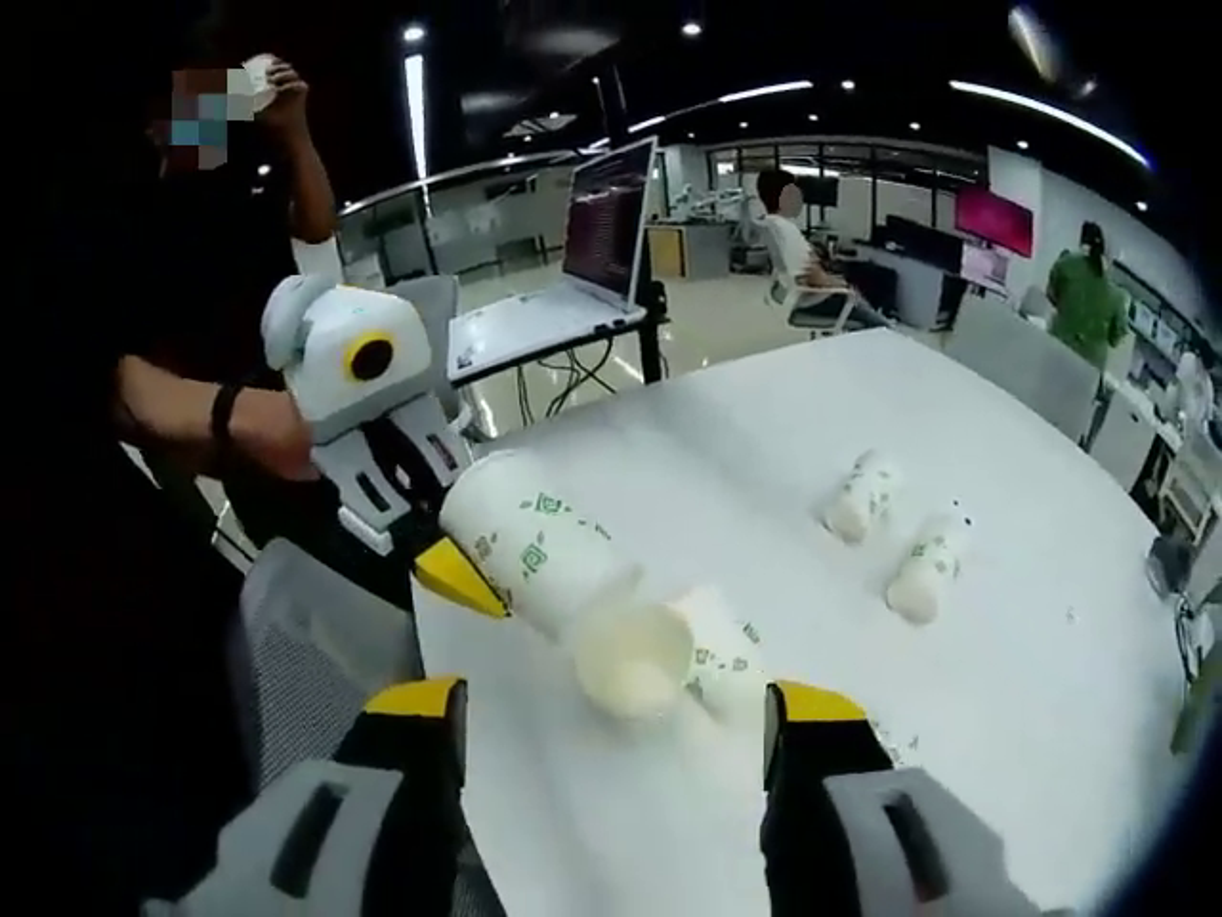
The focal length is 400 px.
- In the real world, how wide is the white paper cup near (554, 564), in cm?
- ~5.2 cm
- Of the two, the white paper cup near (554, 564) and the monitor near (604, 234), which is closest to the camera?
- the white paper cup
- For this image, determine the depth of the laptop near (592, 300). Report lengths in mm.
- ~572 mm
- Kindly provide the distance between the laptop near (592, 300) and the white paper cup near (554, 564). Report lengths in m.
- ~0.518 m
